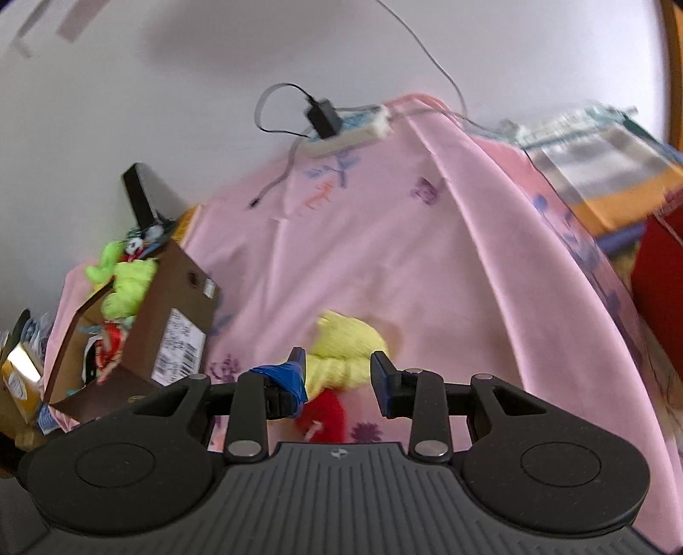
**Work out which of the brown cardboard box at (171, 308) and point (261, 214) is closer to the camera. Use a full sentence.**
Checking the brown cardboard box at (171, 308) against point (261, 214), the one with less depth is the brown cardboard box at (171, 308).

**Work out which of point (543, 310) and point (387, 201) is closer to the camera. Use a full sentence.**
Checking point (543, 310) against point (387, 201), the one with less depth is point (543, 310).

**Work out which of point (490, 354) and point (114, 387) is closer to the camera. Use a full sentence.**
Checking point (490, 354) against point (114, 387), the one with less depth is point (490, 354).

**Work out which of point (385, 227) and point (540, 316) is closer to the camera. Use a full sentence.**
Checking point (385, 227) against point (540, 316), the one with less depth is point (540, 316).

